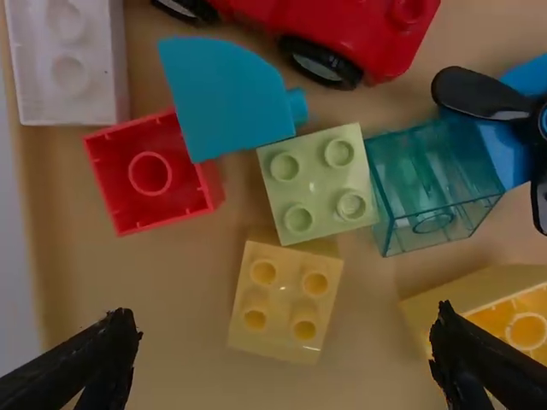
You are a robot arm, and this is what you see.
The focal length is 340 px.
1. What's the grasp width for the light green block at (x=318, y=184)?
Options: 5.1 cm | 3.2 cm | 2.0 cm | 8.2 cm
3.2 cm
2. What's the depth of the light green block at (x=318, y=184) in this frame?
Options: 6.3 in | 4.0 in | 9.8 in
4.0 in
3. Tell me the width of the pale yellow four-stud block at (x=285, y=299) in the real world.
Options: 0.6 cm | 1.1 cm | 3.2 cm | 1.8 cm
3.2 cm
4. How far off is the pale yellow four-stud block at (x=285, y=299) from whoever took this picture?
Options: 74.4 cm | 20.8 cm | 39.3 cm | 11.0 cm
11.0 cm
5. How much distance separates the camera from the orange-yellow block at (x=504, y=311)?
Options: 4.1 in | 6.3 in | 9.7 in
4.1 in
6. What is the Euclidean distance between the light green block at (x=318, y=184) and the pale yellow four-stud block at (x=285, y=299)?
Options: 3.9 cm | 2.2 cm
3.9 cm
